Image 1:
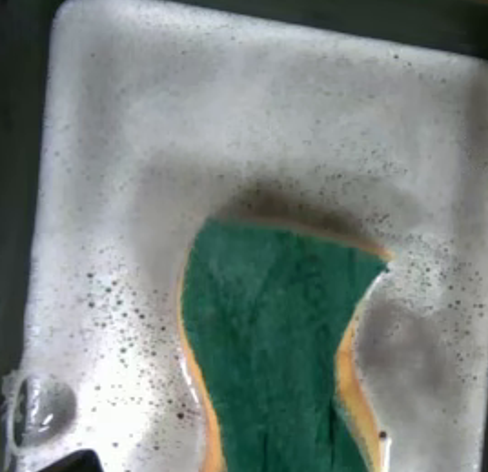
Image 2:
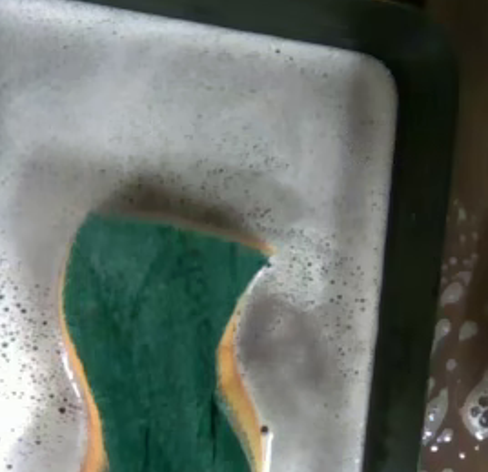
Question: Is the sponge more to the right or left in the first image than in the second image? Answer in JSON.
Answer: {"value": "right"}

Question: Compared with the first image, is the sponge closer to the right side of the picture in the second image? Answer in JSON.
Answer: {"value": "no"}

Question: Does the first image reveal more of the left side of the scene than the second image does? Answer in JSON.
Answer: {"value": "yes"}

